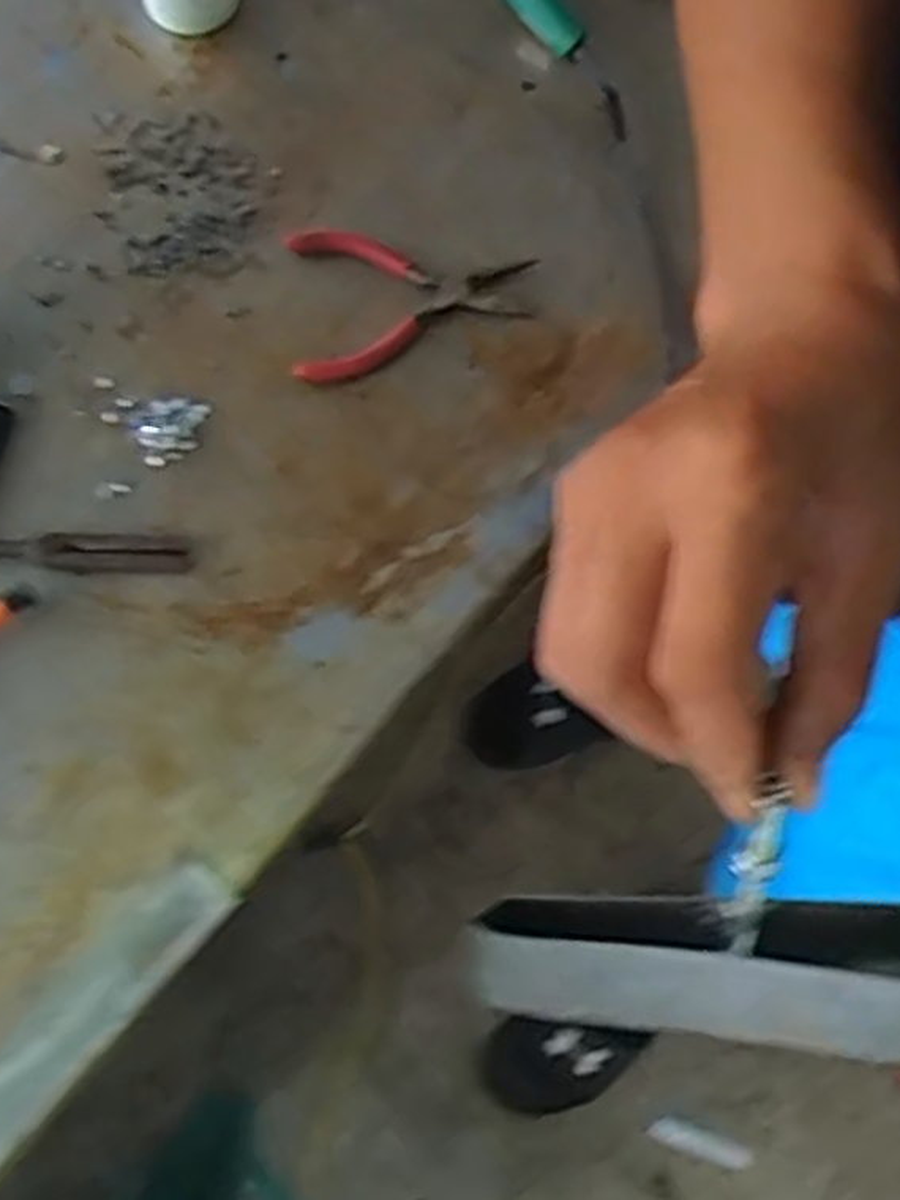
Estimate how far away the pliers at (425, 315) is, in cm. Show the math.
Opposite edges: (291, 372), (538, 260)
True span across the line of sight ≈ 16.0 cm
Span in pixels = √((538 - 291)² + (372 - 260)²) = 271 px
Focal length ≈ 1150 px
Distance = focal length · true span / span in pixels = 1150 · 16.0 / 271 = 67.9 cm
